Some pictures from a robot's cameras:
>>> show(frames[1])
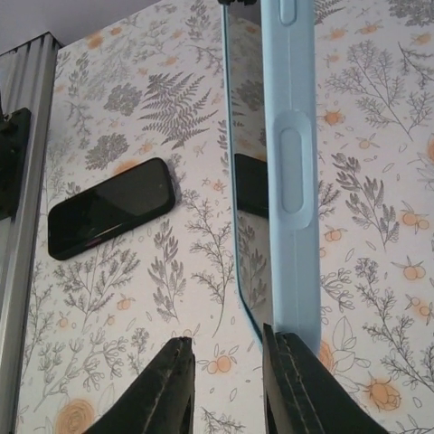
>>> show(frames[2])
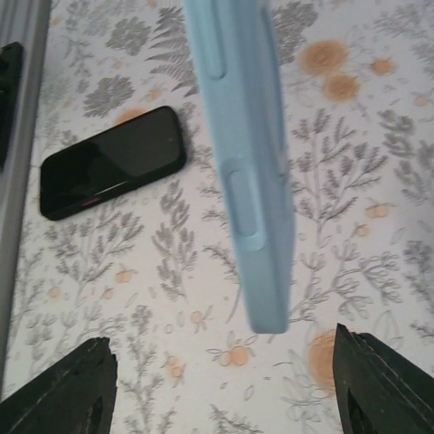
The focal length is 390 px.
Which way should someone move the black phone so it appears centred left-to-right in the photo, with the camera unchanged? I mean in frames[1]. right
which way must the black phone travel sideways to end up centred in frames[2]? right
